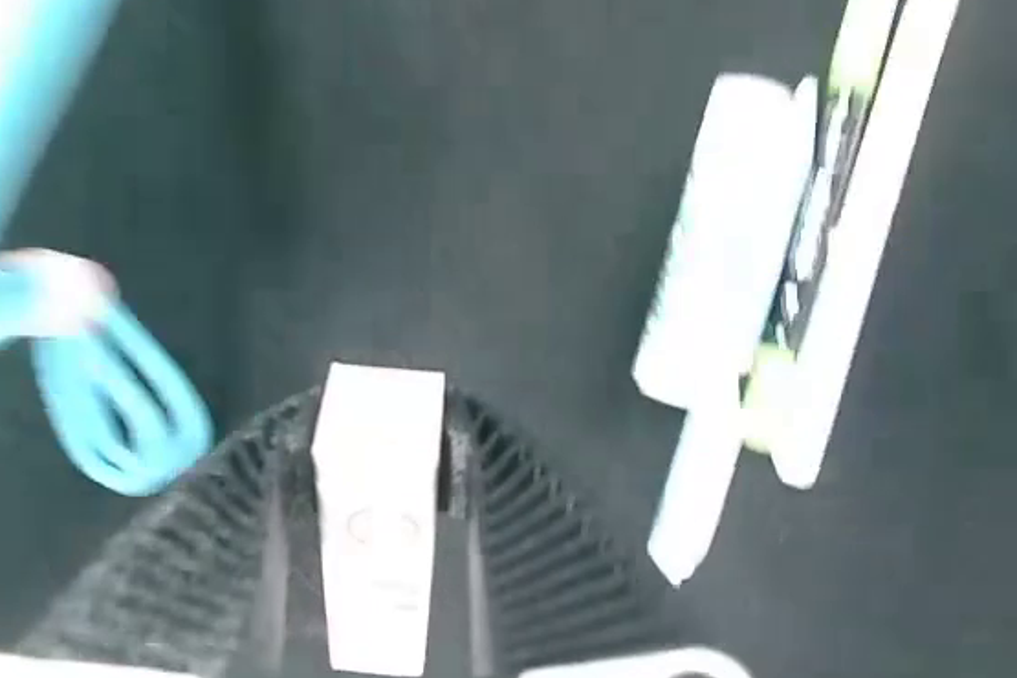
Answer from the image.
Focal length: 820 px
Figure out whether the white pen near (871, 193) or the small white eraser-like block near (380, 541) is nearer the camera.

small white eraser-like block

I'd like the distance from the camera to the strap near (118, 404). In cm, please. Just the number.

22.0

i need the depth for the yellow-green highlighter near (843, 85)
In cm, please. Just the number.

22.5

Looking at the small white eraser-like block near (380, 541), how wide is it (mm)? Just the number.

18

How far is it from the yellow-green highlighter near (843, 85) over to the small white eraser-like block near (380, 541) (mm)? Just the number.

181

